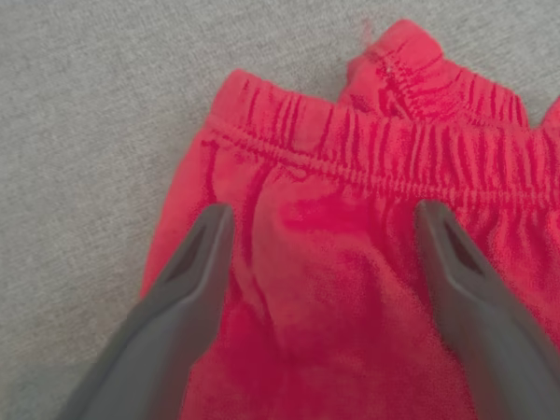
**Question:** please estimate depth for point [328, 8]
Round it. Reply in plain English.
**Answer:** The depth at point [328, 8] is 0.16 m.

**Question:** The gathered elastic waistband @ [429, 148] — depth? Round it. Reply in plain English. It may not be in the frame, in which case answer none.
**Answer:** The gathered elastic waistband @ [429, 148] sits 0.12 m from the camera.

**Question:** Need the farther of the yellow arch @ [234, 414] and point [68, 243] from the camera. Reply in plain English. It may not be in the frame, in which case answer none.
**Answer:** none

